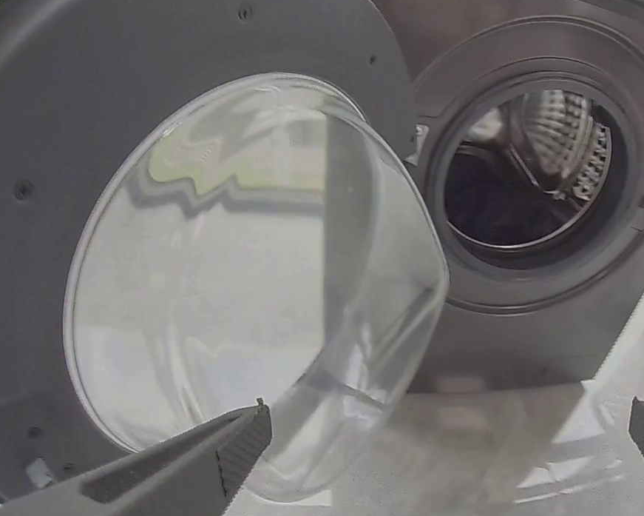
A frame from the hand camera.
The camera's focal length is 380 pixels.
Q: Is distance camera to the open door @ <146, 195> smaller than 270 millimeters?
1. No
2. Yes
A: 2
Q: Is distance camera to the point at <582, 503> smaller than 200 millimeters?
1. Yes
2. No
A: 2
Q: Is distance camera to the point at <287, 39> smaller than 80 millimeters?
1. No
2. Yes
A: 1
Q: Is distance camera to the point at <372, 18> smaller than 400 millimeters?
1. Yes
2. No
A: 1
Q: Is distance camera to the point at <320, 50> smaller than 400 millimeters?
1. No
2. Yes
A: 2
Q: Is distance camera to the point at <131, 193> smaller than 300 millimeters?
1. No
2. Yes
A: 2
